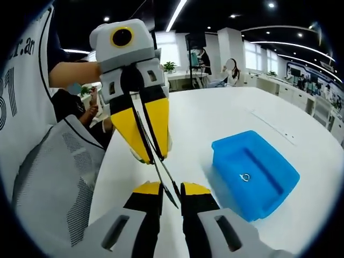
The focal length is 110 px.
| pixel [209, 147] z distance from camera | 0.274 metres |
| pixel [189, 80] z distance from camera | 2.198 metres |
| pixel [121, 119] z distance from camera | 0.085 metres |
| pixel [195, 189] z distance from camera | 0.087 metres |
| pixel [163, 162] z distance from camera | 0.249 metres |
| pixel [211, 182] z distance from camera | 0.191 metres |
